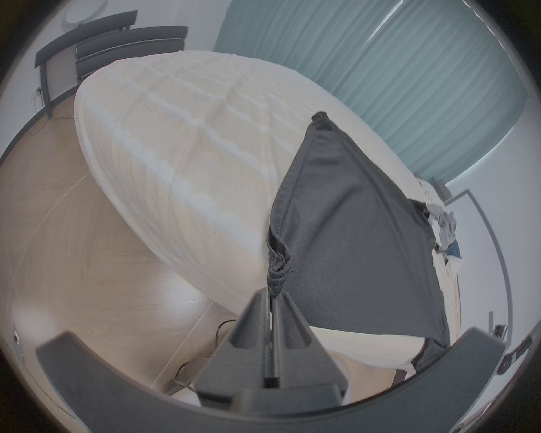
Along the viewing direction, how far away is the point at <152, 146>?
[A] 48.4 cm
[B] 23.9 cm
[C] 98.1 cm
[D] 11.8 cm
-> D
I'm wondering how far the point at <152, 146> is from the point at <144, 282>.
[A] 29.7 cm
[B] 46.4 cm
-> B
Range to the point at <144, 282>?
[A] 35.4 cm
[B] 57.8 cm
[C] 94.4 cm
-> A
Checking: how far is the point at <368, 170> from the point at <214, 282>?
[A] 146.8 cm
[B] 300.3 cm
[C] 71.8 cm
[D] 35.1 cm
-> D
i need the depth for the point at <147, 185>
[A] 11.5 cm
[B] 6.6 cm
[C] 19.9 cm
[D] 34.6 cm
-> A
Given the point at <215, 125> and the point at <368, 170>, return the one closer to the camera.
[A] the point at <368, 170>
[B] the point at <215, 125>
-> B
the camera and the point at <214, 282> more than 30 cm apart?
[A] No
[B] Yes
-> A
